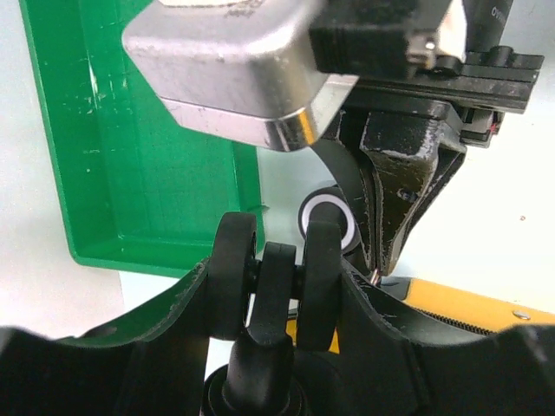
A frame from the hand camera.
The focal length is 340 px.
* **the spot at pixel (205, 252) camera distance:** 359 mm
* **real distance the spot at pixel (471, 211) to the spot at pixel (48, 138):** 424 mm
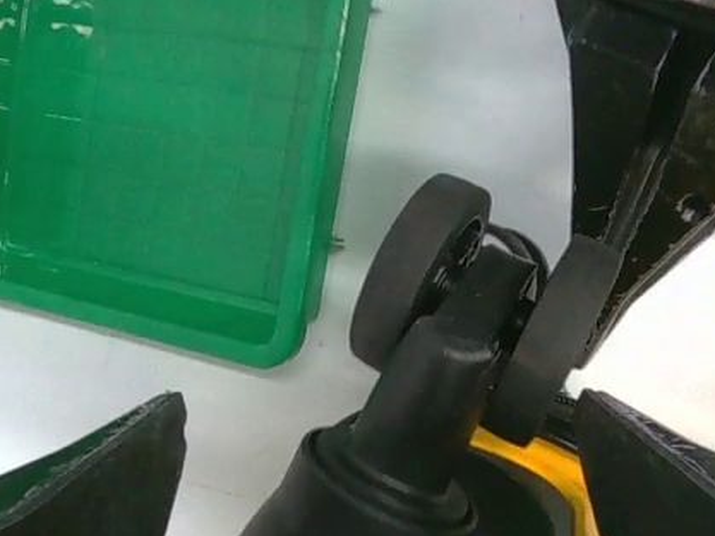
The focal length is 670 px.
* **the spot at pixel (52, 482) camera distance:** 87 mm
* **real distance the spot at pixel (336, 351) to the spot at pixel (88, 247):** 170 mm
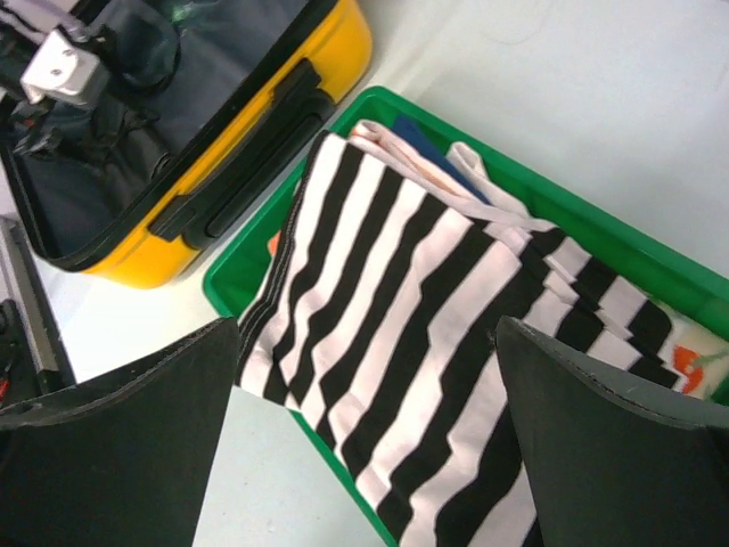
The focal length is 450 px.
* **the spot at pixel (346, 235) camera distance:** 307 mm
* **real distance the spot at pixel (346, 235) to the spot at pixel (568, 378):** 226 mm
